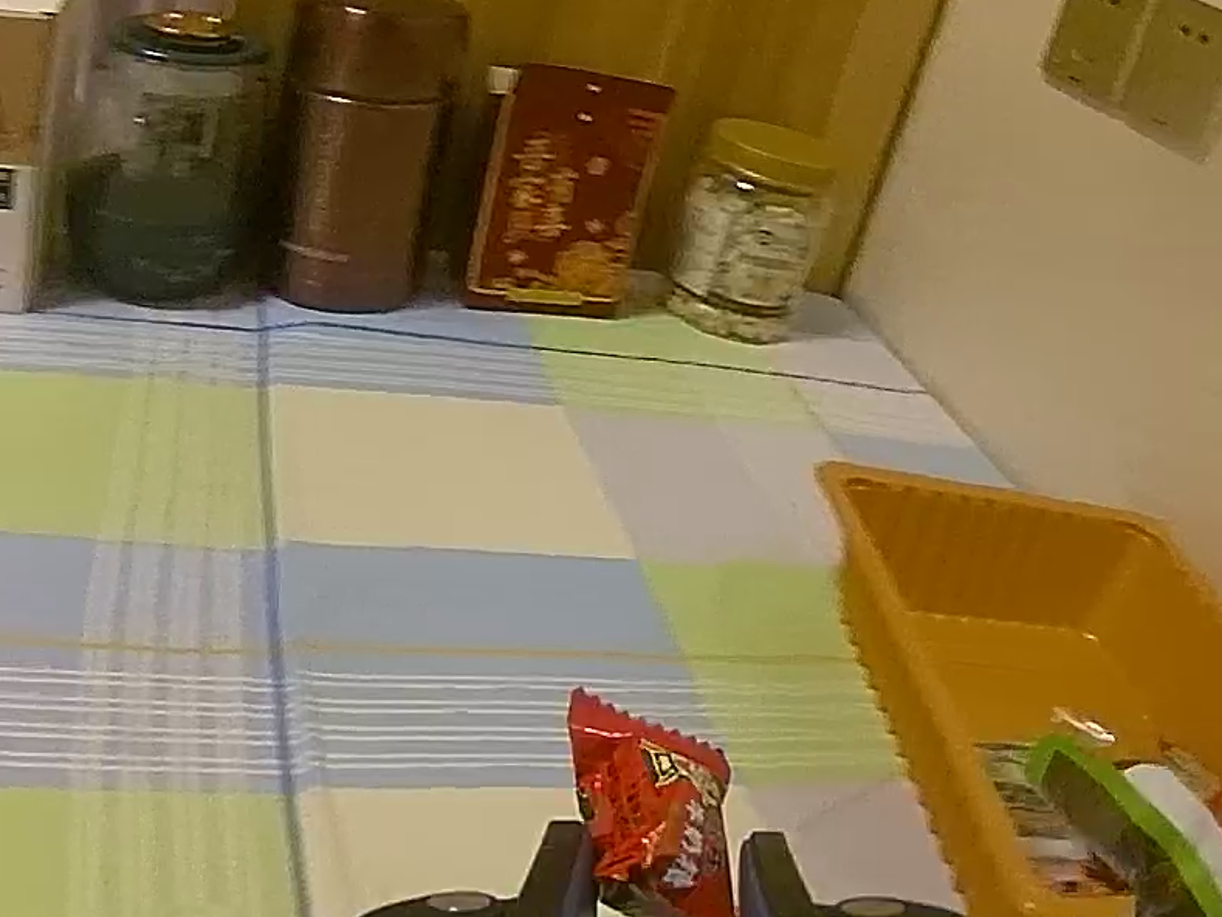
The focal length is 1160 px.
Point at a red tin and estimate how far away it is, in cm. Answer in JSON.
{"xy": [566, 175], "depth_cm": 69.2}
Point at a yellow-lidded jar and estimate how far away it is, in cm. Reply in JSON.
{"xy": [759, 237], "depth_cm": 75.6}
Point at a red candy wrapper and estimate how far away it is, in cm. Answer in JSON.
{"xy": [651, 818], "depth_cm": 15.6}
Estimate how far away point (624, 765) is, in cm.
16.3
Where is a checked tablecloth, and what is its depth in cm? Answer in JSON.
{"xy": [85, 586], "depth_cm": 43.6}
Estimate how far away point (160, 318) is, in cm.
62.7
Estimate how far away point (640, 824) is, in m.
0.156
